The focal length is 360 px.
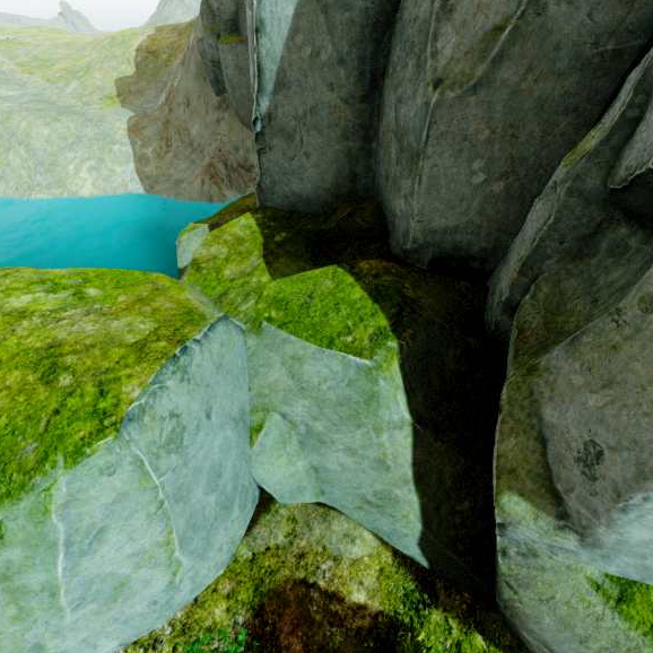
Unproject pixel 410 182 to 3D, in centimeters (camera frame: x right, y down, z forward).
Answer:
(115, -196, 486)

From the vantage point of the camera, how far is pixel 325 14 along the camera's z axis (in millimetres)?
4860

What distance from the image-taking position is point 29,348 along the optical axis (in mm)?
2572

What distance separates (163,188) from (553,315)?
27.0m

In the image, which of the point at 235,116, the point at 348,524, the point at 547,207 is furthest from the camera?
the point at 235,116

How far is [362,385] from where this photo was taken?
3.49 metres

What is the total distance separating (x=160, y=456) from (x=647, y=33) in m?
5.65

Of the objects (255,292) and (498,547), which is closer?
(498,547)

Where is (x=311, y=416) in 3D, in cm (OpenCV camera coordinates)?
(-15, 93, 379)

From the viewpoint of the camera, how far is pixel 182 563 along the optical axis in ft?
9.08

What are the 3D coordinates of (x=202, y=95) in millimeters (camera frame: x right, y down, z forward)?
(-8521, -16011, 25070)

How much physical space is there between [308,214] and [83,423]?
6.05 meters

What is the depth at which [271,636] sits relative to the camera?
3003 mm

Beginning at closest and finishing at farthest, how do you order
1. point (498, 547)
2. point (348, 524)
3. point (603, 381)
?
point (603, 381) → point (498, 547) → point (348, 524)

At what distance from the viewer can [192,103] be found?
25.3 metres

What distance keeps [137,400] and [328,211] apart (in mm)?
5730

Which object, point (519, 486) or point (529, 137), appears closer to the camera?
point (519, 486)

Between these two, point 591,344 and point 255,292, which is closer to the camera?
point 591,344

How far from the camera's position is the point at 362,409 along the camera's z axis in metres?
3.55

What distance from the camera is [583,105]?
12.8 ft

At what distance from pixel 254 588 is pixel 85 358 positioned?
244cm

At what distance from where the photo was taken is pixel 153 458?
95.4 inches

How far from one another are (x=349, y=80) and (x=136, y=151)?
26.1 metres
